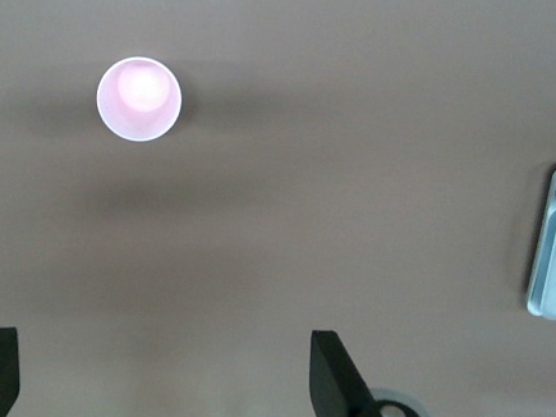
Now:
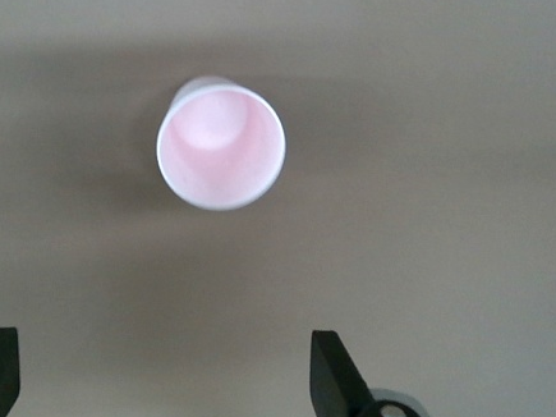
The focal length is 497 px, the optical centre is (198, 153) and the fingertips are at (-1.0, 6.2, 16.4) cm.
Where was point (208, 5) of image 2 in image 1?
[142, 10]
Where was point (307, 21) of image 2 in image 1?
[211, 21]
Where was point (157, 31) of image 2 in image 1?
[107, 27]
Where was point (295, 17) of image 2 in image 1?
[203, 18]
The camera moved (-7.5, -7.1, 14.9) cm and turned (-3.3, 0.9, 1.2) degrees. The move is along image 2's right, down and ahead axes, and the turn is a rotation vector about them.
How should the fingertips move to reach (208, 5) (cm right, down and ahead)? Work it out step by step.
Match in image 1: (142, 10)
Lens distortion: small
Without the rotation = (142, 10) rotated by (3.3, -0.9, -1.2) degrees = (130, -21)
Parallax in x = 130 − 208 = -78 px
Pixels from centre = 130 − 198 = -68 px
Depth = (focal length × move right − pixels from centre × move ahead) ÷ parallax = (497 × (-7.5) − (-68) × 14.9) ÷ (-78) = (-3727.5 − (-1013.2)) ÷ (-78) = -2714.3 ÷ (-78) = 34.8 cm
Right of the camera = (x − centre x) × depth ÷ focal length = (208 − 198) × 34.8 ÷ 497 = 0.7 cm
Down from the camera = (y − centre y) × depth ÷ focal length = (5 − 153) × 34.8 ÷ 497 = -10.4 cm
From the fingertips = (right, down, depth) − fingertips = (0.7, -10.4, 34.8) − (-1.0, 6.2, 16.4) = (1.7, -16.6, 18.4) cm
Between the fingers? no
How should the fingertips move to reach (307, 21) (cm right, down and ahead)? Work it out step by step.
Match in image 1: (211, 21)
Lens distortion: small
Without the rotation = (211, 21) rotated by (3.3, -0.9, -1.2) degrees = (200, -10)
Parallax in x = 200 − 307 = -107 px
Pixels from centre = 200 − 198 = 2 px
Depth = (focal length × move right − pixels from centre × move ahead) ÷ parallax = (497 × (-7.5) − 2 × 14.9) ÷ (-107) = (-3727.5 − 29.8) ÷ (-107) = -3757.3 ÷ (-107) = 35.1 cm
Right of the camera = (x − centre x) × depth ÷ focal length = (307 − 198) × 35.1 ÷ 497 = 7.7 cm
Down from the camera = (y − centre y) × depth ÷ focal length = (21 − 153) × 35.1 ÷ 497 = -9.3 cm
From the fingertips = (right, down, depth) − fingertips = (7.7, -9.3, 35.1) − (-1.0, 6.2, 16.4) = (8.7, -15.5, 18.7) cm
Between the fingers? no
